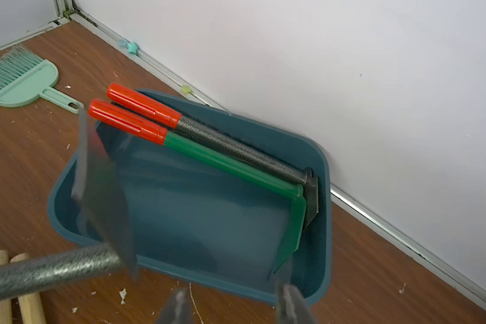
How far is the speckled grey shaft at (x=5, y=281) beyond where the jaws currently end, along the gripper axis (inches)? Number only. 3.1
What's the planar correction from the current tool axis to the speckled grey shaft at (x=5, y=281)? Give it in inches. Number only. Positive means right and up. (-6.0, -3.5)
